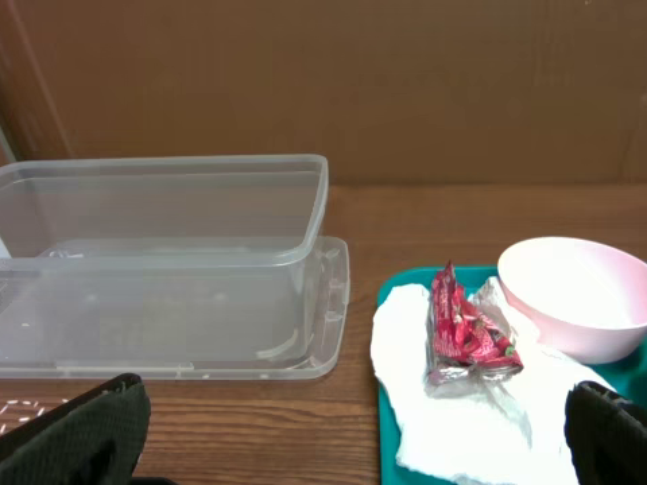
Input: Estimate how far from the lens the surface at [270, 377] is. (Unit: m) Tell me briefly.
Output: The surface at [270, 377] lies at roughly 0.32 m from the camera.
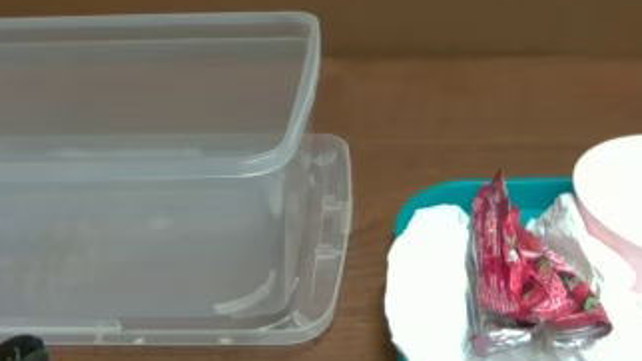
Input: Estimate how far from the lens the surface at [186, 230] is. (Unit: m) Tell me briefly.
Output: The surface at [186, 230] lies at roughly 0.30 m from the camera.
